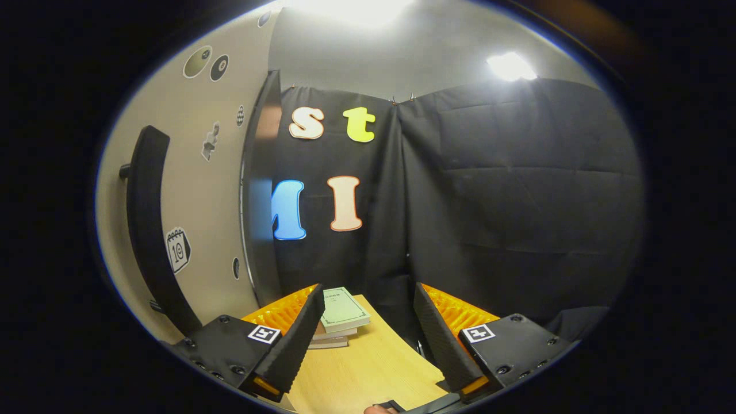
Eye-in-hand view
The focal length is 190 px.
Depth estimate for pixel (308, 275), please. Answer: 30.2 inches from the camera.
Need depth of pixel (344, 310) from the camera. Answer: I'd say 20.9 inches.
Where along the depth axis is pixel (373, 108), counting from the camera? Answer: About 38.2 inches from the camera.
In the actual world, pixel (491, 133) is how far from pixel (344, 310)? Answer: That's roughly 38.5 inches.
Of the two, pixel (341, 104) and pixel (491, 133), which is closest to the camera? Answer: Pixel (491, 133).
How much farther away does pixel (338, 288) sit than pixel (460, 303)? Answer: Just about 23.2 inches.
